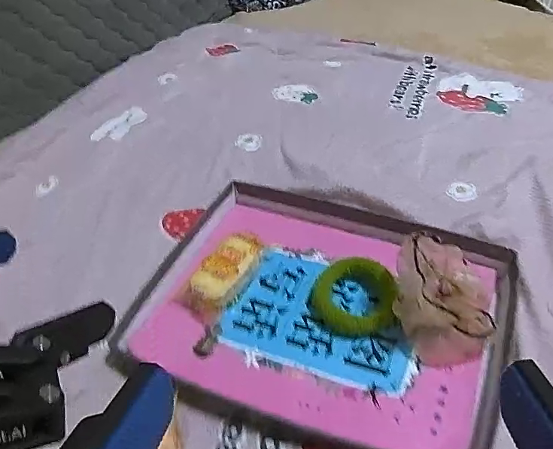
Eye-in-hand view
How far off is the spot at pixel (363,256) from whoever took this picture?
439 mm
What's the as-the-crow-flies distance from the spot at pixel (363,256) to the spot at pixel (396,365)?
122 mm
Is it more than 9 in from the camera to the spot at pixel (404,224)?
yes
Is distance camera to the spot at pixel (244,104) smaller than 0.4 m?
no
